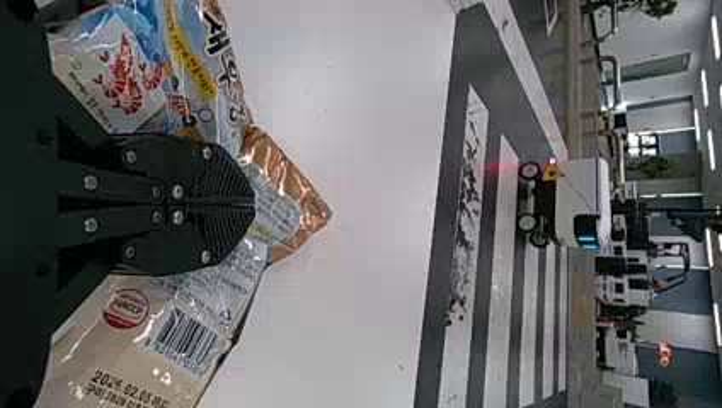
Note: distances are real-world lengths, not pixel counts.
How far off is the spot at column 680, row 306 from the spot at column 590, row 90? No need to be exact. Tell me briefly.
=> Roughly 8.0 m.
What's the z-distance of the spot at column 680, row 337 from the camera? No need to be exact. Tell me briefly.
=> Roughly 10.2 m.
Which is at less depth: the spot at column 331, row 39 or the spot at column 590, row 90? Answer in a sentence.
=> That's the spot at column 331, row 39.
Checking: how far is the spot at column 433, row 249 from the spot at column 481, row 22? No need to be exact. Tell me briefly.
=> Just about 1.8 m.
